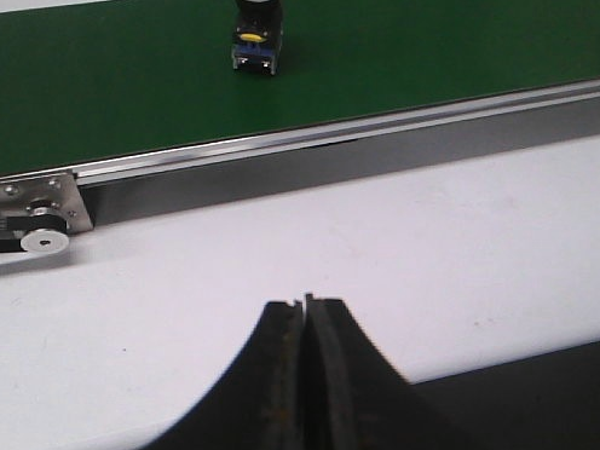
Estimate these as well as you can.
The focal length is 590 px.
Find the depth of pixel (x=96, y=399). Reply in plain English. Approximately 0.355 meters.
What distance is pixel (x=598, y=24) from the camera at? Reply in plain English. Maybe 0.443 meters.
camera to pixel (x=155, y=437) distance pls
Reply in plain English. 0.346 meters.
